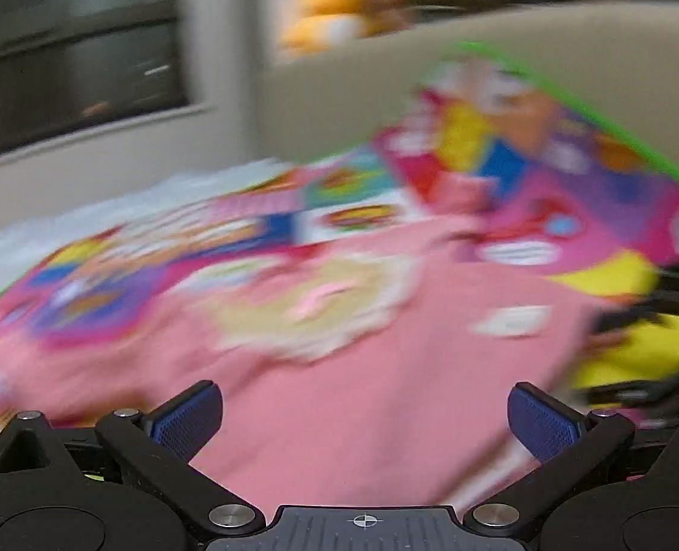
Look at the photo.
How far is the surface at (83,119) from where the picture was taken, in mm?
1968 mm or so.
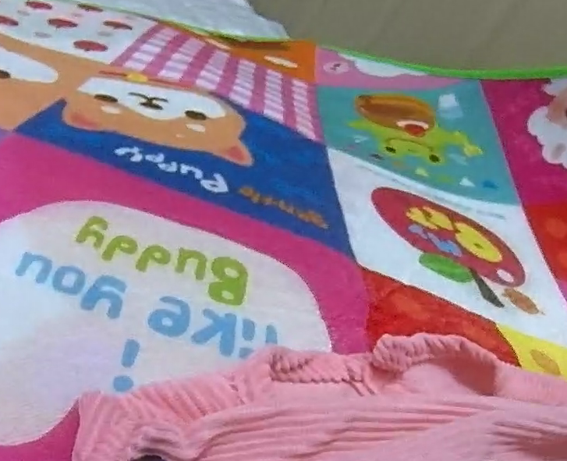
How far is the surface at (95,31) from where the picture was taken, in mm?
503 mm or so.
